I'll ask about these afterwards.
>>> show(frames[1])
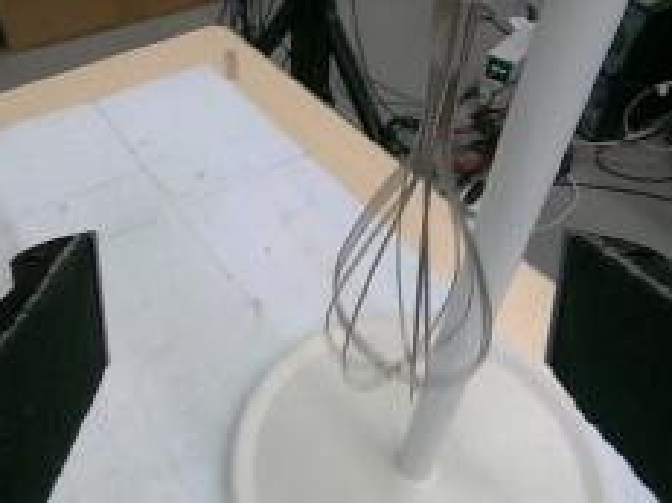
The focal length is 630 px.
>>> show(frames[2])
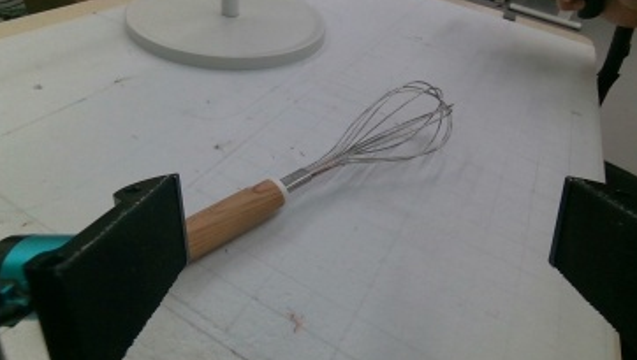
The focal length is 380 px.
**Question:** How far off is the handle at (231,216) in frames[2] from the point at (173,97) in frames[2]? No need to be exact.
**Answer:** ~6 inches

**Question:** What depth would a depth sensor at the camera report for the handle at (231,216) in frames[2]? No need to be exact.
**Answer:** ~8 inches

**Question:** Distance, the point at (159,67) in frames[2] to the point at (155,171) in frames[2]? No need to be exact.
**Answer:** ~5 inches

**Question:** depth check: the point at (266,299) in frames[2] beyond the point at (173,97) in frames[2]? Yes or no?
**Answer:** no

